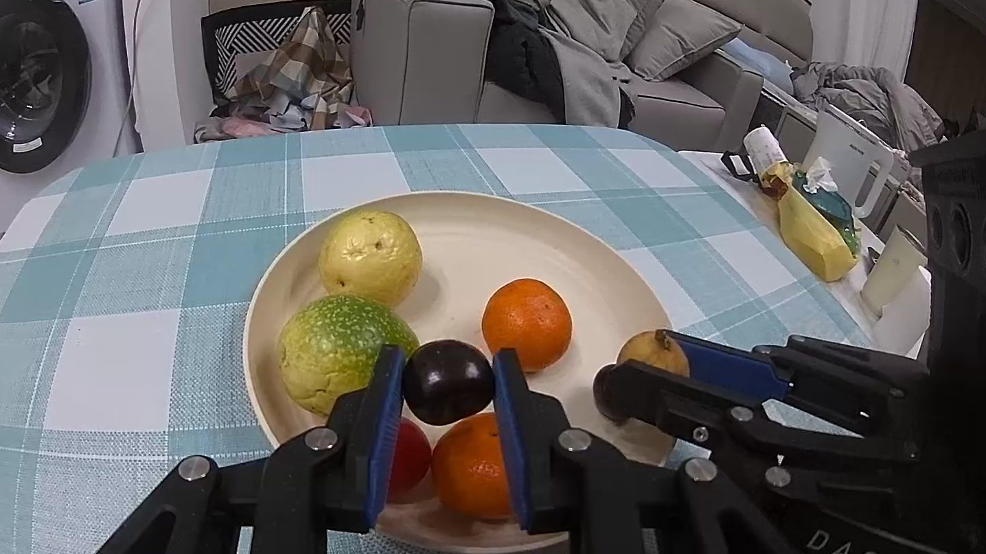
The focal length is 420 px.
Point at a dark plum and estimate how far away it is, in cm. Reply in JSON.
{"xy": [448, 380], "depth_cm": 10.9}
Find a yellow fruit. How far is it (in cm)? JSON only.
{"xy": [371, 257], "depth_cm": 17.1}
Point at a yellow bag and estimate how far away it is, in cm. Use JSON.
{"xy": [810, 231], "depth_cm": 43.5}
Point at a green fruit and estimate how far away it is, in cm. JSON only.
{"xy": [334, 347], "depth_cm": 13.0}
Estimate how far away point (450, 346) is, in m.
0.116
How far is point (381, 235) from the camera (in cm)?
17.6
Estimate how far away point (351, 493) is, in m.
0.068
